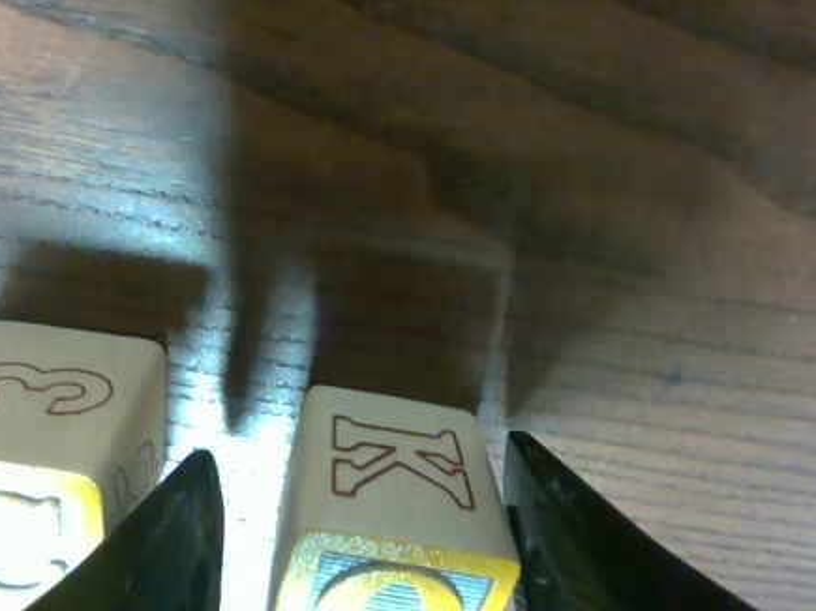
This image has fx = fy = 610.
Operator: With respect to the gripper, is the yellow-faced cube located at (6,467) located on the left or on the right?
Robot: left
